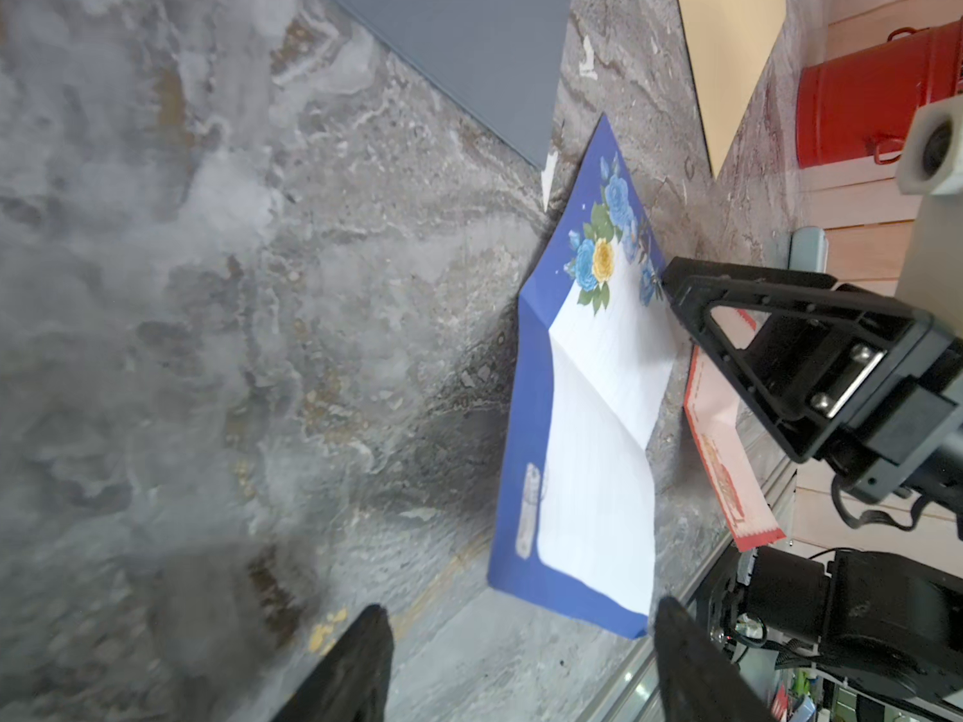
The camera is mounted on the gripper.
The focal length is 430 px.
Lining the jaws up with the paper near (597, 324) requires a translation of 3.0 cm right and 2.5 cm up.
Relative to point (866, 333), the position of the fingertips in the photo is lower.
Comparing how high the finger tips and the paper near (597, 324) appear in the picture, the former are lower.
